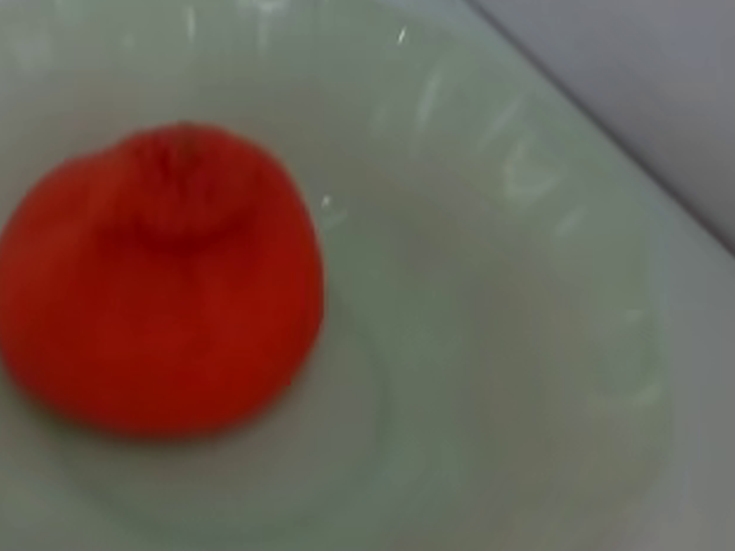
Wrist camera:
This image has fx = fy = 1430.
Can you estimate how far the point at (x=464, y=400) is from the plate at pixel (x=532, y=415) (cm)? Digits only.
1.9
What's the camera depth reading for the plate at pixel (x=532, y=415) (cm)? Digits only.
38.1
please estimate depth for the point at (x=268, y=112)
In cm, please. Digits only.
40.8
